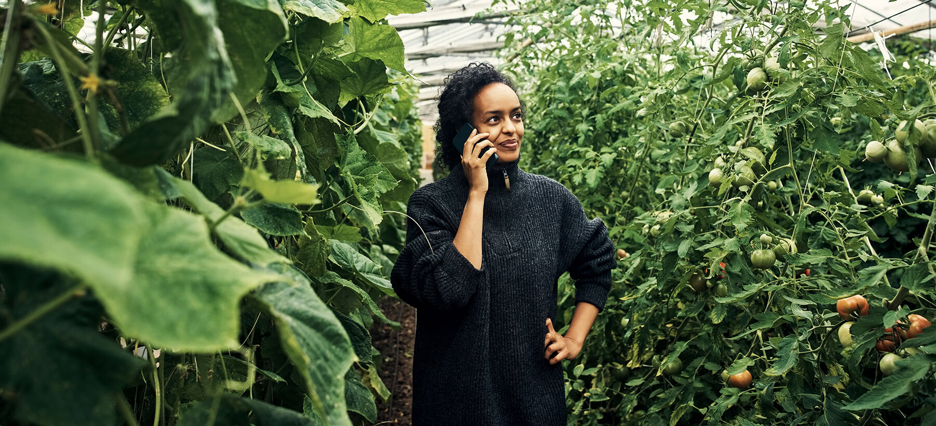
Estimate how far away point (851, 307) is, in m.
1.246
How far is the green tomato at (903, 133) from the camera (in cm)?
114.3
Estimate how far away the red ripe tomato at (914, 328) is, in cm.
110.6
